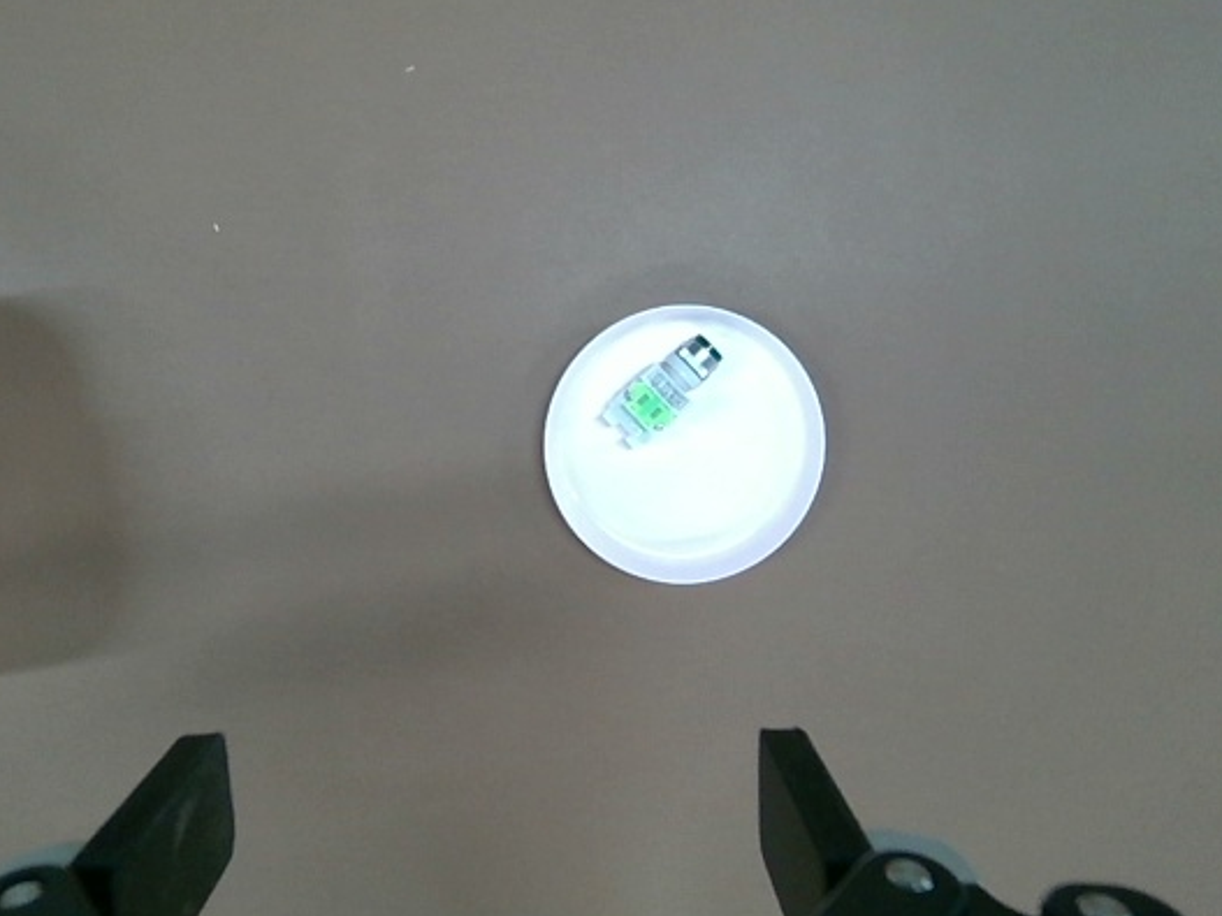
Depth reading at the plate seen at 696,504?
60.6 centimetres
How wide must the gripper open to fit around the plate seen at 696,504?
18.5 centimetres
